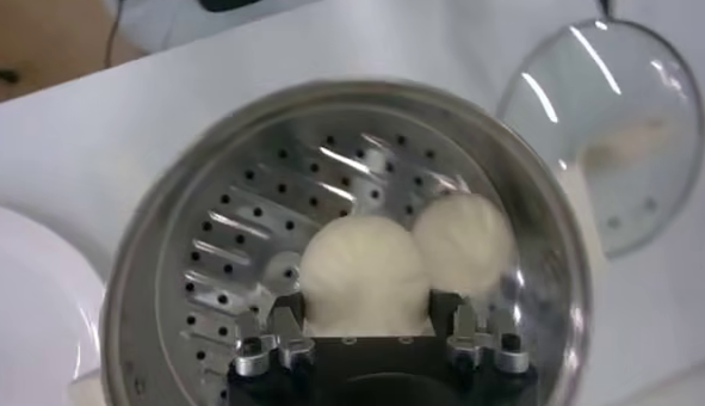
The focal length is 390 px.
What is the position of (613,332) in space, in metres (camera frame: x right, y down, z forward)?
(0.343, 0.170, 0.509)

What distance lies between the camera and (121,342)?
0.714 ft

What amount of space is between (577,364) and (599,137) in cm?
32.8

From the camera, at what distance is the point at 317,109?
0.905ft

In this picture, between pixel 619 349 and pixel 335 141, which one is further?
pixel 619 349

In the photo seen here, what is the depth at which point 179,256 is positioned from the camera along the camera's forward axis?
0.904 ft

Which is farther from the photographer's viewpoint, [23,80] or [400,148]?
[23,80]

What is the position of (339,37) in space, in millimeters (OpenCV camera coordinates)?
(-14, -181, 433)

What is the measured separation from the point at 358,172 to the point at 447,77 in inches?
9.01

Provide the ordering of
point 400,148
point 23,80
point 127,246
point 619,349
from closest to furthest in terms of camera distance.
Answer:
point 127,246, point 400,148, point 619,349, point 23,80

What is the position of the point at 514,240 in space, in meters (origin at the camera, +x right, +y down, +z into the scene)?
(0.124, 0.029, 0.301)

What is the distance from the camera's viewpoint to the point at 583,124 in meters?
0.477

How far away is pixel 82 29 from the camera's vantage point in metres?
1.048

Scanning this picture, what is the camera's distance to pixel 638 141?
1.487 ft

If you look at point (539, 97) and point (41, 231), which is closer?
point (41, 231)

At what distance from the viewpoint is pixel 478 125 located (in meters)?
0.232

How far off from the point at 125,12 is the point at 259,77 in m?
0.676

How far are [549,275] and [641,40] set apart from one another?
1.287 feet

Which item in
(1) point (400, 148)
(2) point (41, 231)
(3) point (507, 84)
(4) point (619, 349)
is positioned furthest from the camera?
(4) point (619, 349)

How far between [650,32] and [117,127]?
2.057ft

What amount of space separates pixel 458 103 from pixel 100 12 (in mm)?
1196

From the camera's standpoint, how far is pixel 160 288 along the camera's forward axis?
0.892ft

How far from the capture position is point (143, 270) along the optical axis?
0.251m
